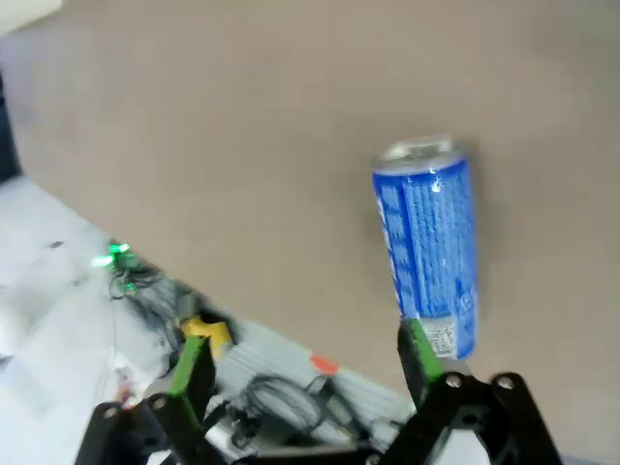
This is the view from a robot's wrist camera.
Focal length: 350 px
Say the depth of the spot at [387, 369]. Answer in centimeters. 31.1
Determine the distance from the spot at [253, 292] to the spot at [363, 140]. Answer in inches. 7.9
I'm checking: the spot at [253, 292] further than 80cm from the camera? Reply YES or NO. NO
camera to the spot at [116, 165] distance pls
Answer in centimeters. 37.7
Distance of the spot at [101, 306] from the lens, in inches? 54.1
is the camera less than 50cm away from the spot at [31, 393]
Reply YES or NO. NO
